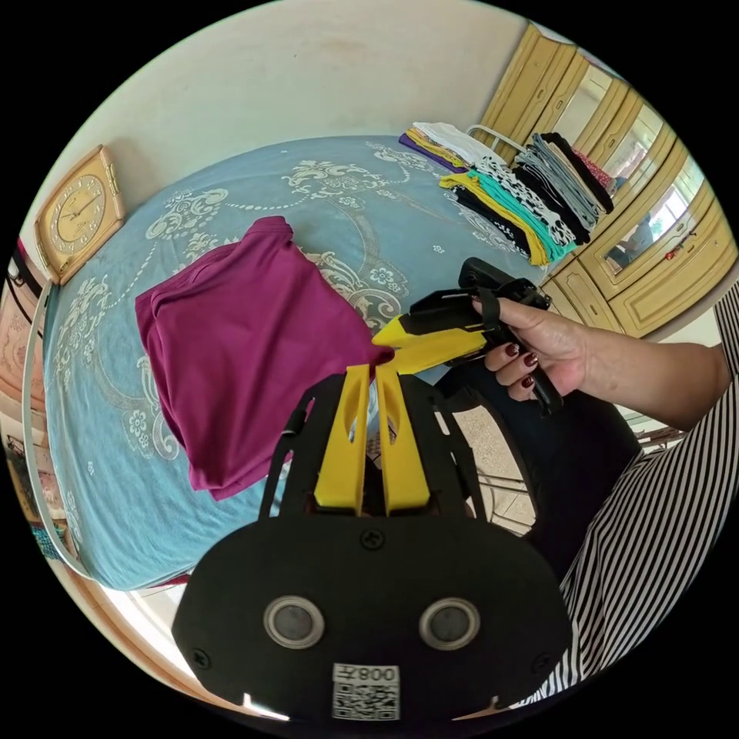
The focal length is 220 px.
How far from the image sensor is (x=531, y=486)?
0.28 m

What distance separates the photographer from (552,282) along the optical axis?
1.38m

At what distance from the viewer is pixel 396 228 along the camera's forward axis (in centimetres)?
42.2

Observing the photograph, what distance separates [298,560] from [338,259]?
0.41 m

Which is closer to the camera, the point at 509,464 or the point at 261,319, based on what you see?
the point at 261,319

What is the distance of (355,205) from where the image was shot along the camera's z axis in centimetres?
43.2

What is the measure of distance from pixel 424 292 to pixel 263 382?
0.993ft

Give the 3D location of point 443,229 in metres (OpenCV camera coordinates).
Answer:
(0.183, -0.370, 0.455)

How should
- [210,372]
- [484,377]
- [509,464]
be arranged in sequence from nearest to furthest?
[210,372] < [484,377] < [509,464]

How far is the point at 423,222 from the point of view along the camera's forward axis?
450 mm

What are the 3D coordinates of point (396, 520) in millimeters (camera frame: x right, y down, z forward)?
(7, 39, 51)

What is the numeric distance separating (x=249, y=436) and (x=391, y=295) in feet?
0.99

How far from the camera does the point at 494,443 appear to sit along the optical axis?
93.2 cm

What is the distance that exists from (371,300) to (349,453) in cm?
30.4

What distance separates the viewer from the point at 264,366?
25.2cm

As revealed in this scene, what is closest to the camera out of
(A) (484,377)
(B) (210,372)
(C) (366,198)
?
(B) (210,372)

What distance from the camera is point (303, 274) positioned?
0.997ft

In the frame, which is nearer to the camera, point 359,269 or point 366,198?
point 359,269

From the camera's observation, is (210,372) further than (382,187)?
No

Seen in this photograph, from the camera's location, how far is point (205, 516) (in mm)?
192

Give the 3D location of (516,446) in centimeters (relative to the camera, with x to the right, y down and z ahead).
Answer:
(26.0, 12.6, 32.2)

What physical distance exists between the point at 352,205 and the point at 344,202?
0.078 ft

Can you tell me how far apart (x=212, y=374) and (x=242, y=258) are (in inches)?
7.72
